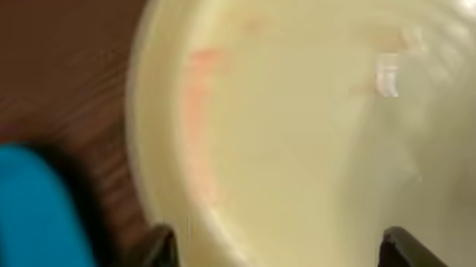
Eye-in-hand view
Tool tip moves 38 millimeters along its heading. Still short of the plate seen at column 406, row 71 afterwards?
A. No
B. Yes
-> B
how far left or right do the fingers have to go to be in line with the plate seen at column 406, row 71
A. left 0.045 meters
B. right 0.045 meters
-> B
